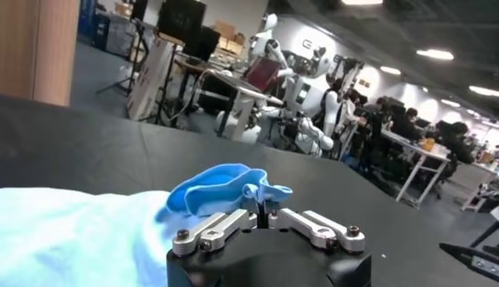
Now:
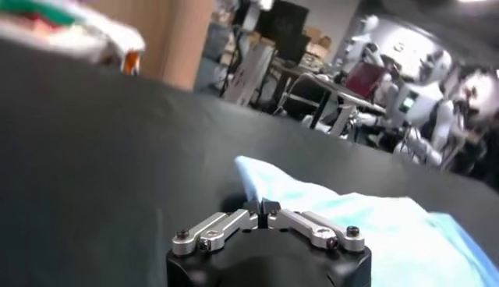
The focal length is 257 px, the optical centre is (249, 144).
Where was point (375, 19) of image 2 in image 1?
[274, 18]
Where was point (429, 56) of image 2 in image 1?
[315, 51]
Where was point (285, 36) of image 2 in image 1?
[184, 31]
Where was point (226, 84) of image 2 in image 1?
[132, 83]
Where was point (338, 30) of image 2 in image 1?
[252, 27]
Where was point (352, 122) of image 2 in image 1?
[257, 115]
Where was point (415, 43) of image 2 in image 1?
[320, 41]
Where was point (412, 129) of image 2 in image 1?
[304, 118]
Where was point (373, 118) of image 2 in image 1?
[277, 110]
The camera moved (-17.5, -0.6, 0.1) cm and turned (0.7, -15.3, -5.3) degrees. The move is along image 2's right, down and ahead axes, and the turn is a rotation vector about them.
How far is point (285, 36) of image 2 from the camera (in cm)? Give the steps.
In image 1: (184, 31)
Lens distortion: small
With the camera's turn undone = (184, 31) rotated by (-0.7, 15.3, 5.3) degrees = (264, 35)
Disparity in x = 264 - 285 = -21 px
Pixels from centre = 264 - 249 = 15 px
Depth = (focal length × move right - pixels from centre × move ahead) / disparity = (257 × (-17.5) - 15 × 0.1) / (-21) = (-4497.5 - 1.5) / (-21) = -4499 / (-21) = 214.2 cm
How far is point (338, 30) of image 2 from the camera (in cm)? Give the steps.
In image 1: (252, 27)
Lens distortion: small
With the camera's turn undone = (252, 27) rotated by (-0.7, 15.3, 5.3) degrees = (334, 30)
Disparity in x = 334 - 338 = -4 px, too small to triangulate
Depth by eye ≈ 668.0 cm
